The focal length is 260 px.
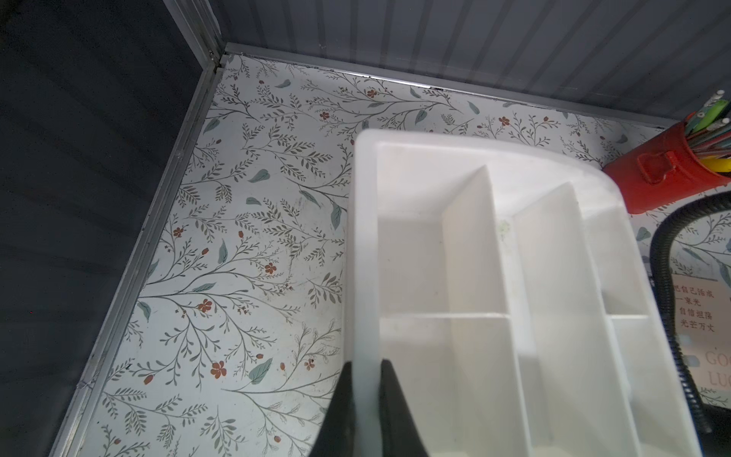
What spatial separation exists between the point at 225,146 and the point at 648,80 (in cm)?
73.0

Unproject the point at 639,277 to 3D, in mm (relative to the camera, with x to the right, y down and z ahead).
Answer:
(162, 27, 150)

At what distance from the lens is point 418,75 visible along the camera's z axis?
0.476 m

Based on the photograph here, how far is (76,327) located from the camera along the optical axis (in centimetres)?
31.8

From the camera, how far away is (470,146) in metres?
0.143

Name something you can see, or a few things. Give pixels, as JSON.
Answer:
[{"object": "peach card", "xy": [698, 312]}]

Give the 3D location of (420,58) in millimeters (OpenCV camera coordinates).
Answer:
(102, -291, 470)

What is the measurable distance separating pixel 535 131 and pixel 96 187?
0.667 m

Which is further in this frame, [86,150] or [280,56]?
[280,56]

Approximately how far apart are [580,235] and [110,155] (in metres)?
0.509

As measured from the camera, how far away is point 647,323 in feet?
0.477

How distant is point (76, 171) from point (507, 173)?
0.452m

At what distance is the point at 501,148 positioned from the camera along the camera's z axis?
0.474 ft

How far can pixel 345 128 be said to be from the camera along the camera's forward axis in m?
0.428

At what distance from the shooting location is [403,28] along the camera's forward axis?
426mm

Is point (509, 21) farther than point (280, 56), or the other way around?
point (280, 56)

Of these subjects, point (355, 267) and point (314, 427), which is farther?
point (314, 427)

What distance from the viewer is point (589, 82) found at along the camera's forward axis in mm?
464
